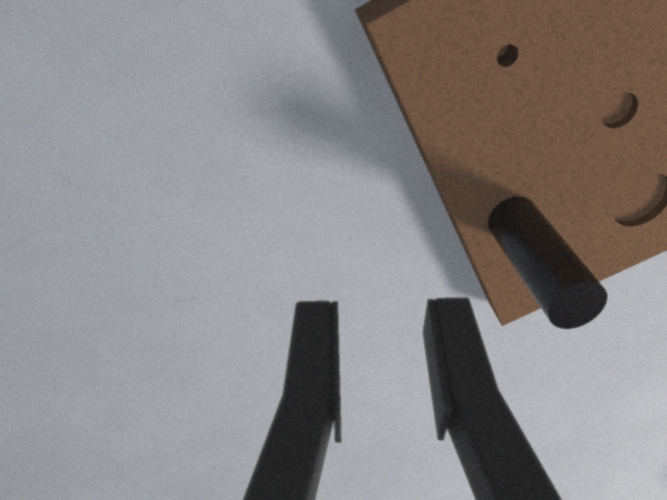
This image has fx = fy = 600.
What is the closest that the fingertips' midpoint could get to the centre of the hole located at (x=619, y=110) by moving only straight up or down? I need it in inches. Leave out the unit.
3.8
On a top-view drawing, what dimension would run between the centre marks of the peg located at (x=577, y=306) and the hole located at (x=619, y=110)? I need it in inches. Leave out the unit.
1.9
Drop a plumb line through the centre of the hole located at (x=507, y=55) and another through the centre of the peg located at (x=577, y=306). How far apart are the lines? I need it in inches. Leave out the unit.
2.4
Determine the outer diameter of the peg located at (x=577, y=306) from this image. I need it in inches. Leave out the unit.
0.7
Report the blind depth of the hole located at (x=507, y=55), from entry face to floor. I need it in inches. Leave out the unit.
0.3
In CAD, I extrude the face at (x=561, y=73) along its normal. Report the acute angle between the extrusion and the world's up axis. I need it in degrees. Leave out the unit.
0
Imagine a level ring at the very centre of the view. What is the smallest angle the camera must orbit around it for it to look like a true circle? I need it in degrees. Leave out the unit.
37
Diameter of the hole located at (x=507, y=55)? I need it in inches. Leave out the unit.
0.3
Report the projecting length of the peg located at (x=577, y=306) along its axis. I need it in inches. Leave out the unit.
1.9
